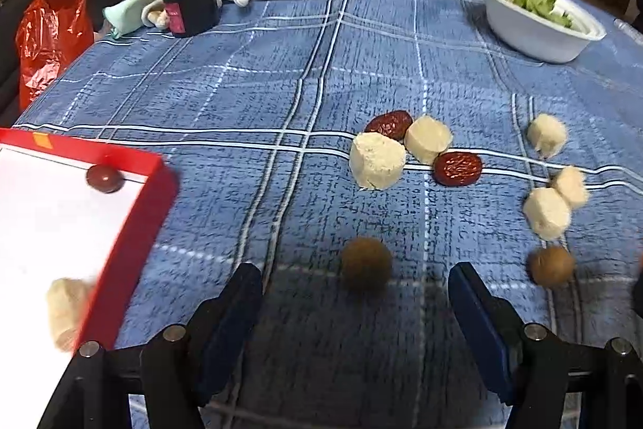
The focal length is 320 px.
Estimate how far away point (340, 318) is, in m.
0.13
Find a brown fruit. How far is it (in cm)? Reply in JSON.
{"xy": [366, 271], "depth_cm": 13.2}
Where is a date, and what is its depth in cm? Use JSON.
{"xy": [104, 177], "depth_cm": 15.3}
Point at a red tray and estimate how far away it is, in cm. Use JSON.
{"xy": [135, 216], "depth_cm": 12.7}
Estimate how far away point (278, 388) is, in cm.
10.8
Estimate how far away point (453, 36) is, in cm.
28.6
